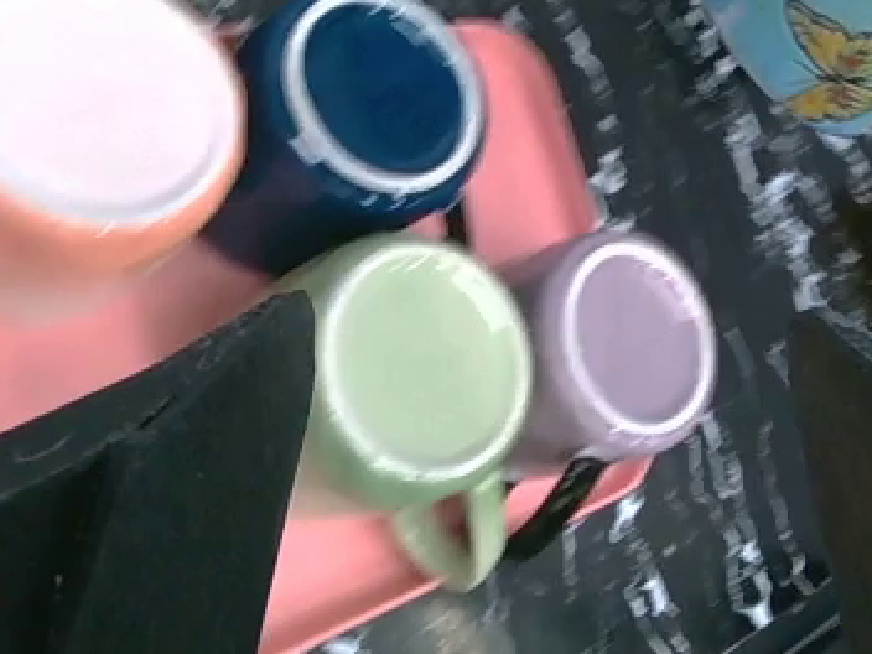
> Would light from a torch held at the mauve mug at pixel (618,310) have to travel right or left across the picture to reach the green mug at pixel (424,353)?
left
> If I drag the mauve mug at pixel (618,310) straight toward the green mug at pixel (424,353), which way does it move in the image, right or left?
left
